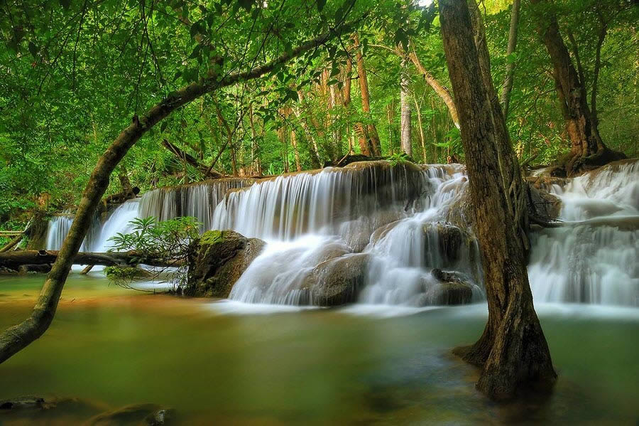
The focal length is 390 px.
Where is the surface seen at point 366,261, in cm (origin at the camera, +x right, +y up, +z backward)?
(90, -92, -737)

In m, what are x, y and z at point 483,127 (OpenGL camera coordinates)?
(1.25, 0.65, -2.96)

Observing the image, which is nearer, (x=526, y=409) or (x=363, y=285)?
(x=526, y=409)

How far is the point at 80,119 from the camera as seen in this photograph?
22.2 ft

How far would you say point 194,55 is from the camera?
240 cm

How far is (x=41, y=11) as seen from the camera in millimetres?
3117

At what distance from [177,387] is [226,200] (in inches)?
378

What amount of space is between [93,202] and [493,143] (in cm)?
288

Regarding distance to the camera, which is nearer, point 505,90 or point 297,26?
point 297,26

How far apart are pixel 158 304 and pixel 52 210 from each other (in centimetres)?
1421

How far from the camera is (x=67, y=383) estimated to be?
3459 millimetres

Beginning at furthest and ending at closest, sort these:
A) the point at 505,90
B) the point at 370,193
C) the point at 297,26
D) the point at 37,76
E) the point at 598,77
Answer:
the point at 598,77 > the point at 370,193 > the point at 505,90 > the point at 297,26 > the point at 37,76

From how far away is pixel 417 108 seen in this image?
1532cm

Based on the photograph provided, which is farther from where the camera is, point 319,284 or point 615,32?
point 615,32

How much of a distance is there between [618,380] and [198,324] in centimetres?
493

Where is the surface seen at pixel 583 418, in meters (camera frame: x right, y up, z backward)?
(1.81, -1.41, -2.66)

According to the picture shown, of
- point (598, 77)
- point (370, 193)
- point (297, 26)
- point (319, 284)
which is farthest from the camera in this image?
point (598, 77)

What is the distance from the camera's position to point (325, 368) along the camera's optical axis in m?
3.86

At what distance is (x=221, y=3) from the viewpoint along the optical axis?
7.33ft

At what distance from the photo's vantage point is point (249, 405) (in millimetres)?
3066

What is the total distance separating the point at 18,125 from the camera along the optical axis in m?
5.70

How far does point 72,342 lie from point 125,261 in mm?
2234

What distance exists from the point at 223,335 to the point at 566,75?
12147mm
